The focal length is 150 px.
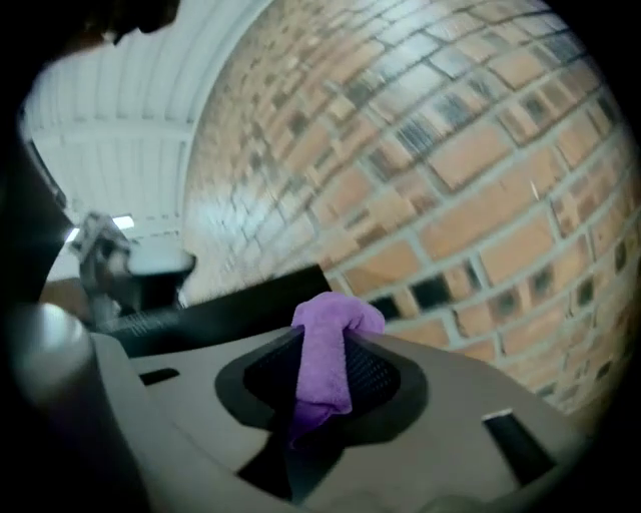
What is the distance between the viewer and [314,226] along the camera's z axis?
0.266 metres

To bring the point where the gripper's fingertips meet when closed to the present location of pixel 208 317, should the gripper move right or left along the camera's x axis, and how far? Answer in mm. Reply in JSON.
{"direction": "left", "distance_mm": 100}

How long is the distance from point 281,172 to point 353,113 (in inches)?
6.99

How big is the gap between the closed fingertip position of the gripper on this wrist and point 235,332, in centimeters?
8.5

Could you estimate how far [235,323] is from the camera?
0.427 feet

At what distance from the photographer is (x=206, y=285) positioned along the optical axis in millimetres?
968

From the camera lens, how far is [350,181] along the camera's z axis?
0.211 metres

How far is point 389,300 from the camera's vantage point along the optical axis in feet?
0.683

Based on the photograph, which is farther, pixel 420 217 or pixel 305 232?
pixel 305 232

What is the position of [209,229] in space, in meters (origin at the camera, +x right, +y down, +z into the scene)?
(-0.577, -0.117, 0.671)

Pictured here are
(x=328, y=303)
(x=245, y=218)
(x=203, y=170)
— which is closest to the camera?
(x=328, y=303)

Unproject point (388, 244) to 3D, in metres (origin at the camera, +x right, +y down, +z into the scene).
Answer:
(0.091, -0.011, 0.197)

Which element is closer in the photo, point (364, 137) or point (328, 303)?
point (328, 303)

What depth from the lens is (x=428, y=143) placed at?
13.8 cm

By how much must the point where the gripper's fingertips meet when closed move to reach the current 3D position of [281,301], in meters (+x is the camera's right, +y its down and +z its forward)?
(-0.040, 0.004, 0.064)

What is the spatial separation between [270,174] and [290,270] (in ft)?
0.728

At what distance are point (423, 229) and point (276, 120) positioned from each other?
0.374m

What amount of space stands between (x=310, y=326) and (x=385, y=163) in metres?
0.209

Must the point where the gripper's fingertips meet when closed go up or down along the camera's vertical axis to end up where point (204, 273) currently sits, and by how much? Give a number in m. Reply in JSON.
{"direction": "down", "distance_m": 0.096}

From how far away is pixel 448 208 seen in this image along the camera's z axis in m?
0.144

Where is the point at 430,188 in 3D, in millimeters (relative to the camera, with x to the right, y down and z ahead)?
(131, -77, 152)

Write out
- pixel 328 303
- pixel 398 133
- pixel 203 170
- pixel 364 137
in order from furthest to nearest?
pixel 203 170 > pixel 364 137 > pixel 398 133 > pixel 328 303

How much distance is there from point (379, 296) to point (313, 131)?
30.1 cm

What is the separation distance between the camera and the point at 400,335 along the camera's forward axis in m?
0.205

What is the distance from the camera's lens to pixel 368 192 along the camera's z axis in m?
0.199

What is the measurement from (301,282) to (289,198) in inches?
6.94

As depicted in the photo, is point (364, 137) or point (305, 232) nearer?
point (364, 137)
